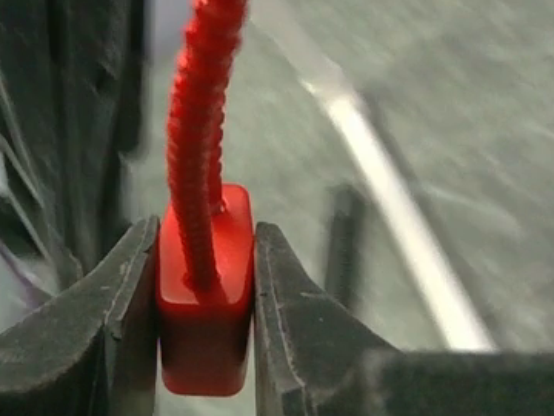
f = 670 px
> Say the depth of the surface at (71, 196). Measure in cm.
I'd estimate 23.0 cm.
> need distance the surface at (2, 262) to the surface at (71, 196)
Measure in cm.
About 55.4 cm, straight-line.
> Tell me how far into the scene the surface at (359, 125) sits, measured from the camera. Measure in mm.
513 mm, roughly.
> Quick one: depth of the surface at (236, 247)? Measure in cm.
Looks like 12.6 cm.
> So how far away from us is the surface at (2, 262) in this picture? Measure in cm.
I'd say 72.8 cm.
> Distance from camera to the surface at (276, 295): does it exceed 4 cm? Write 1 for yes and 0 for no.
1
